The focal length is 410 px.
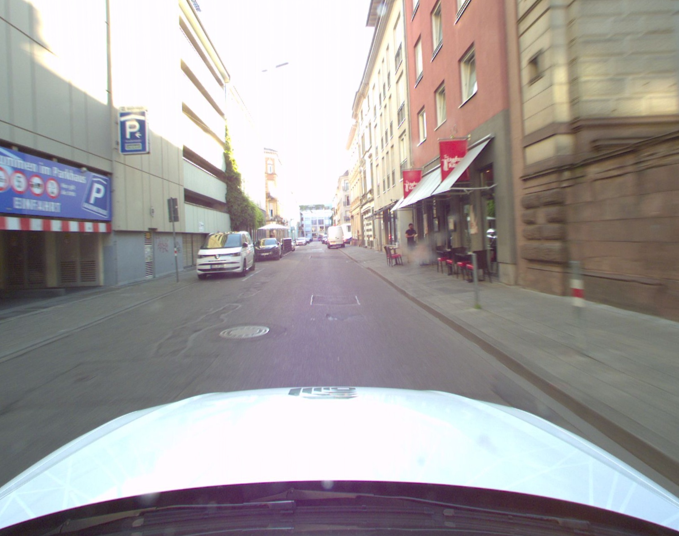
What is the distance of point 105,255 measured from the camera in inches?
547

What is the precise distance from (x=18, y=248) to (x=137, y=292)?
5389 millimetres

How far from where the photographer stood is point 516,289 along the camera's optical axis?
9465 millimetres

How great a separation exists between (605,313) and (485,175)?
6.32 m

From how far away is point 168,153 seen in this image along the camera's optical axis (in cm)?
1885

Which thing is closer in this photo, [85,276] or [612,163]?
[612,163]

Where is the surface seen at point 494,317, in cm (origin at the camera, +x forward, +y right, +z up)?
(685, 246, -76)

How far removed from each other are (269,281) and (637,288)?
34.0 ft

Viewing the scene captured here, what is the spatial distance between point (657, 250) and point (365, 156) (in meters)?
32.5

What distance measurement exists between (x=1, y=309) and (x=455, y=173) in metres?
11.9

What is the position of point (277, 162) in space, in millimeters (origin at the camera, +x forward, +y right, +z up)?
(74050, -11660, 19384)

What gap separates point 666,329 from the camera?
5.44m

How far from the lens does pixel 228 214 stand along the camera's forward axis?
103 ft

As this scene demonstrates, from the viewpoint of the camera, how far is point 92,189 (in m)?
12.6

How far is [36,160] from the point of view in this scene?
9.96 meters

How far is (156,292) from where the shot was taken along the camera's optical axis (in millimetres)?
12565

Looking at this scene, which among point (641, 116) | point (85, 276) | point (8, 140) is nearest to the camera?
point (641, 116)

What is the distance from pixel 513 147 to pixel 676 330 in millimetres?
5582

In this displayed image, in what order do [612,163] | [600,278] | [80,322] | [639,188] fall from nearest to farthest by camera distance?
[639,188] → [612,163] → [600,278] → [80,322]

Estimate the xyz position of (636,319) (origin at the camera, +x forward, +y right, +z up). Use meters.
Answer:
(5.96, 4.04, -0.67)

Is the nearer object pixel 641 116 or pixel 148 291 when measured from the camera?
pixel 641 116

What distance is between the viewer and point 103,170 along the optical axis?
13.2 metres

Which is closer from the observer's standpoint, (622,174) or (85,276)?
(622,174)
